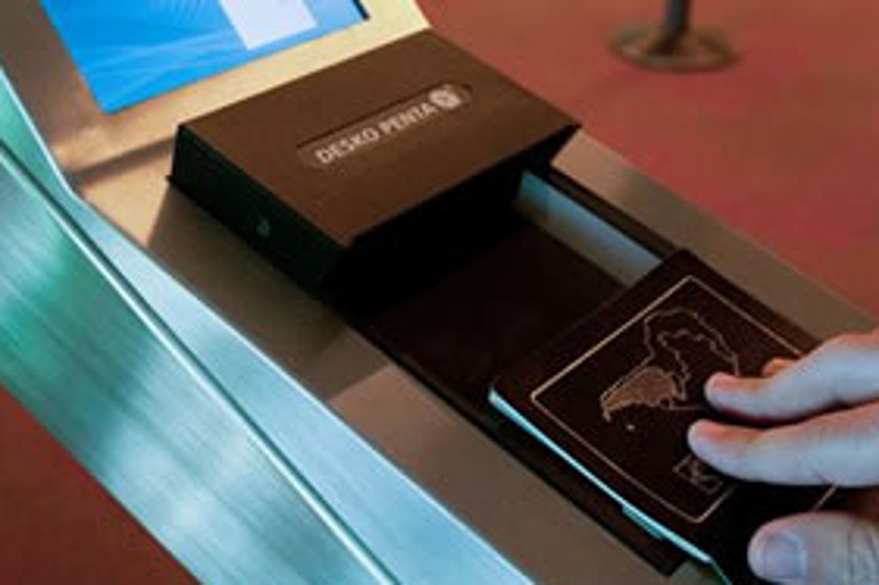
how far is the black scanner housing @ <370, 161> from the point at <301, 39> in real life
Give it in m. 0.104m
I want to know how far the black scanner housing is from the camera. Give it in m. 0.662m
Depth to the point at <401, 486>, please. Give it in m. 0.598m
